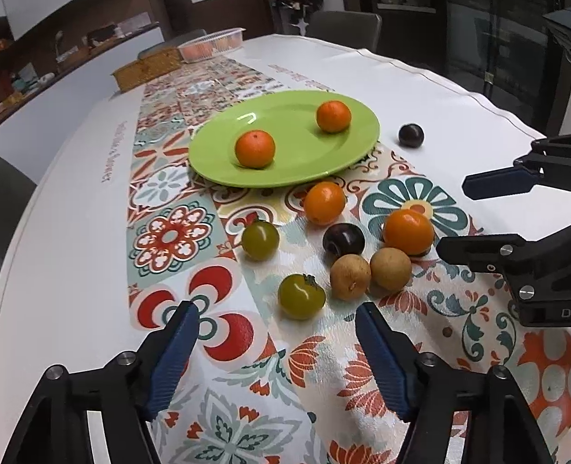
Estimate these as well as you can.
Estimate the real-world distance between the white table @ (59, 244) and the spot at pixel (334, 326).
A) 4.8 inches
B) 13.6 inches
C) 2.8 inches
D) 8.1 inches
B
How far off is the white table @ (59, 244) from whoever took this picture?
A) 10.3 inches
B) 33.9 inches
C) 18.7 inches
A
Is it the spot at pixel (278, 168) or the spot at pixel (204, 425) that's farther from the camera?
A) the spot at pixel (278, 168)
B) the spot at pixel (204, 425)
A
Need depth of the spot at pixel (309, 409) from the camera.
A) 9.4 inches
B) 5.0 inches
B
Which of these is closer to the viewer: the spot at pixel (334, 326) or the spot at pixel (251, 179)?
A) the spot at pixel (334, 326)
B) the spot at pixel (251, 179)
A
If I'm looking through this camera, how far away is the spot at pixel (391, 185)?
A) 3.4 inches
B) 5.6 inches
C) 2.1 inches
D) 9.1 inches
D
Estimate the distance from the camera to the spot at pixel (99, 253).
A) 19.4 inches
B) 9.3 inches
B
